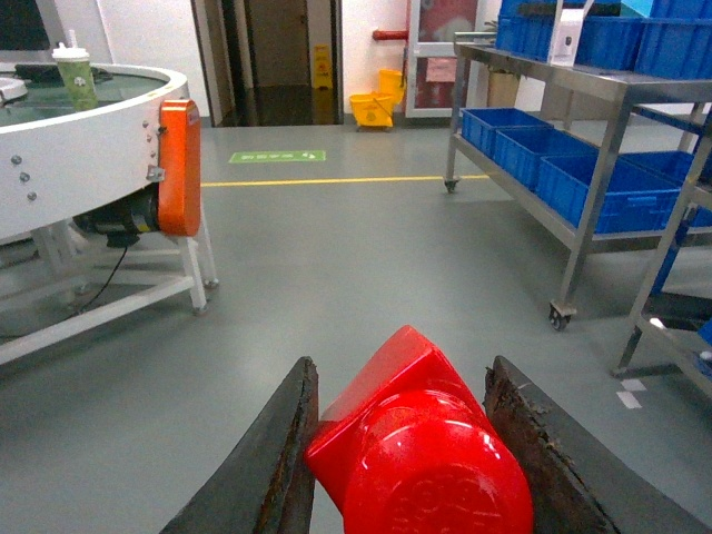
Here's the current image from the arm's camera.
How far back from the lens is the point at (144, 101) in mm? 1339 millimeters
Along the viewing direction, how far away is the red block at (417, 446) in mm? 67 millimeters
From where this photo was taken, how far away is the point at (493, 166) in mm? 2242 millimeters
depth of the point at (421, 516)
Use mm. 64 millimeters
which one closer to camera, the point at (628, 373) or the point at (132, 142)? the point at (132, 142)
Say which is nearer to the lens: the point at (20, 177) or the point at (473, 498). the point at (473, 498)
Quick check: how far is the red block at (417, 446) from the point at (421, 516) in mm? 10 millimeters
